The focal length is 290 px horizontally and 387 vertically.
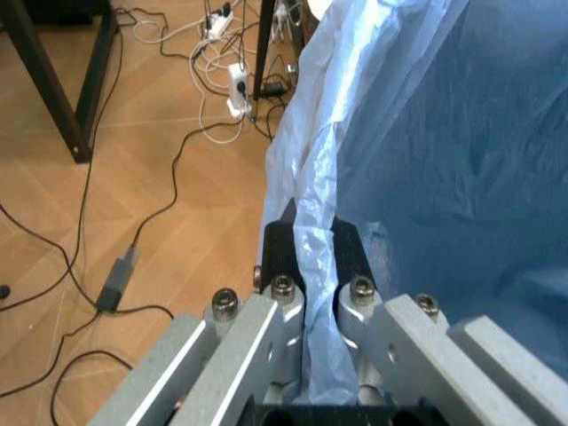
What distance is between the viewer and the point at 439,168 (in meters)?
0.196

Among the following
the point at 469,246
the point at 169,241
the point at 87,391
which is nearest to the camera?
the point at 469,246

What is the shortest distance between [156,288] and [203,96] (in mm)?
740

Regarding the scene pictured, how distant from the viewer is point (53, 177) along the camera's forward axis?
1079 mm

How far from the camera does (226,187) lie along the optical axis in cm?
112.9

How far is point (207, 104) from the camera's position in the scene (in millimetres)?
1332

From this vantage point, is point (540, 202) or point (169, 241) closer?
point (540, 202)

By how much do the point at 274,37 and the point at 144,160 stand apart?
0.894 meters

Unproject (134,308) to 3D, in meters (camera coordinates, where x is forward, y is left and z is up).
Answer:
(0.890, 0.465, -0.219)

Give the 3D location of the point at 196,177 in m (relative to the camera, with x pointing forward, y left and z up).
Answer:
(1.140, 0.345, 0.112)

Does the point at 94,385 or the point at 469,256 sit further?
the point at 94,385

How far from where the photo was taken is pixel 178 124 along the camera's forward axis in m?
1.258

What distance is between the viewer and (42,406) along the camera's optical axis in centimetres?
75.3

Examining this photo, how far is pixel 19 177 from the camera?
1.065 m

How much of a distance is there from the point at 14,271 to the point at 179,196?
0.532 m

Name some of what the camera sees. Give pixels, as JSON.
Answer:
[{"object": "baggy light-blue bag", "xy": [426, 133]}]

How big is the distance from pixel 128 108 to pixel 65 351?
80.0 centimetres

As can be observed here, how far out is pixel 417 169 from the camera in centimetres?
20.3
